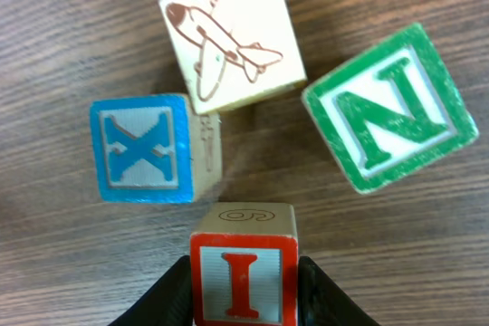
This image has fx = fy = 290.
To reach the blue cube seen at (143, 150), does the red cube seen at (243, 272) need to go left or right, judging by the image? Left
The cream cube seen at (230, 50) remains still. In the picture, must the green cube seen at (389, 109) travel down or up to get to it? Up
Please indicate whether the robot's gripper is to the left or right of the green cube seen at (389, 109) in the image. Left
